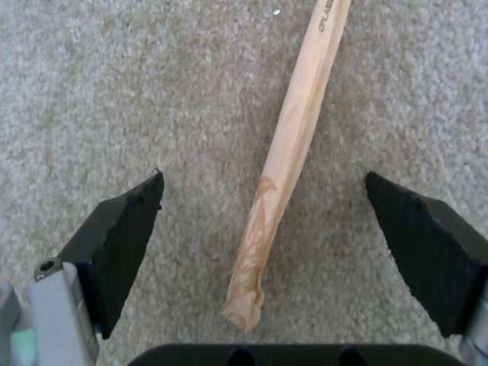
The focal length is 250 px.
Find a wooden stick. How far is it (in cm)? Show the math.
Pixel: (297, 122)
Edges: (267, 156), (302, 166)
Apparent size = sqrt((302 - 267)^2 + (166 - 156)^2) = 36 px
Physical size: about 1.6 cm
Depth = focal length * physical size / apparent size = 250 * 1.6 / 36 = 11.1 cm
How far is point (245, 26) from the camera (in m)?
0.137
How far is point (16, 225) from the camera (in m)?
0.132
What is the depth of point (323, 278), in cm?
11.5
